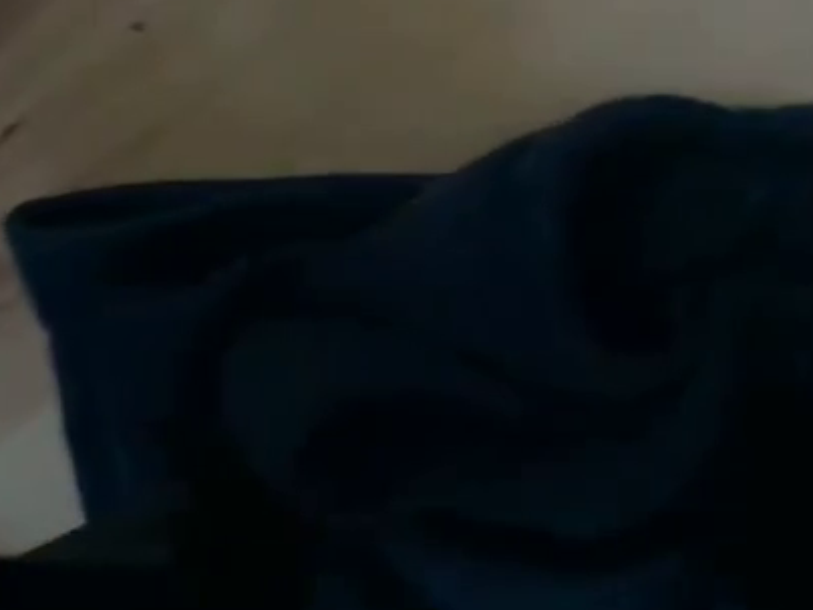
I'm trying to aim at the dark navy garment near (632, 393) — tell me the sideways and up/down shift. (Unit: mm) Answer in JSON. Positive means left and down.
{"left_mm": -12, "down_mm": -15}
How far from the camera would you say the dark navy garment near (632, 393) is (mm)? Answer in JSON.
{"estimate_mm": 85}
